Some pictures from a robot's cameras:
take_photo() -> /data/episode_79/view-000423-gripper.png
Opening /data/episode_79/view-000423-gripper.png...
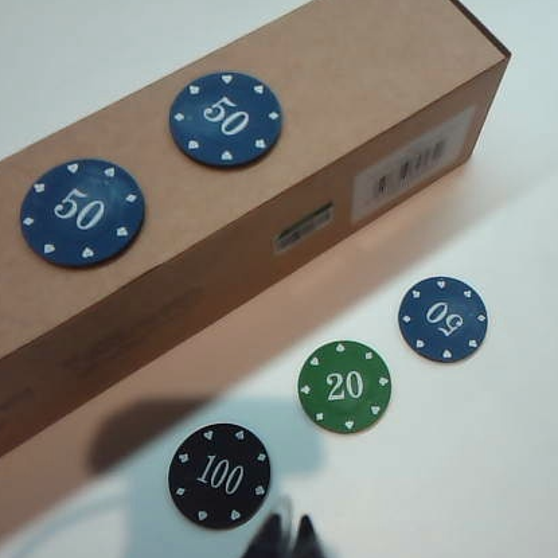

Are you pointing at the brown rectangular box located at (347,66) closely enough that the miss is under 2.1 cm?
nope
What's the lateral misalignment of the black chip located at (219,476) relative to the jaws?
4.1 cm left
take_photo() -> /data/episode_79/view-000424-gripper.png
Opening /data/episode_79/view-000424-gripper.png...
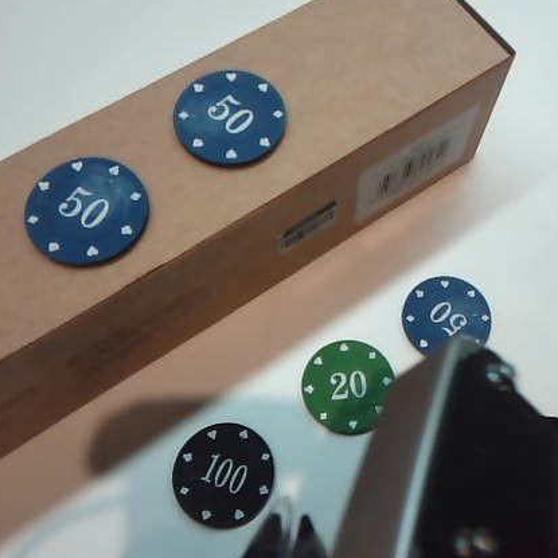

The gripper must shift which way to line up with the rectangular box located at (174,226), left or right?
left
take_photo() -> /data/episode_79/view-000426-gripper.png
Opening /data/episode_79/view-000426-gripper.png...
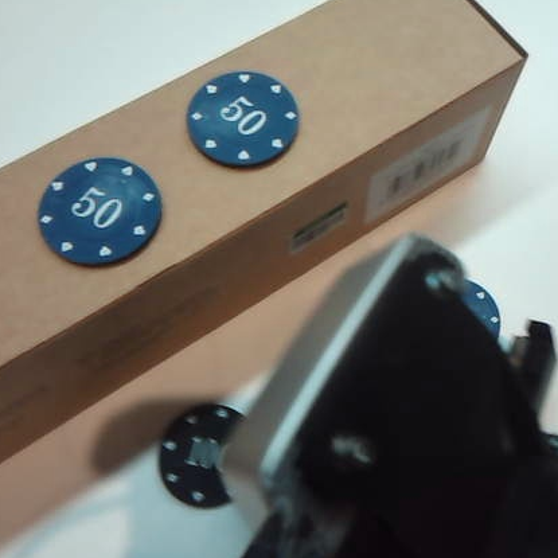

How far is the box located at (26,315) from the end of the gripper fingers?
13.4 cm
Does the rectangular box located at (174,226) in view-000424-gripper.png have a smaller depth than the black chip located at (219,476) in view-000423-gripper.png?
yep
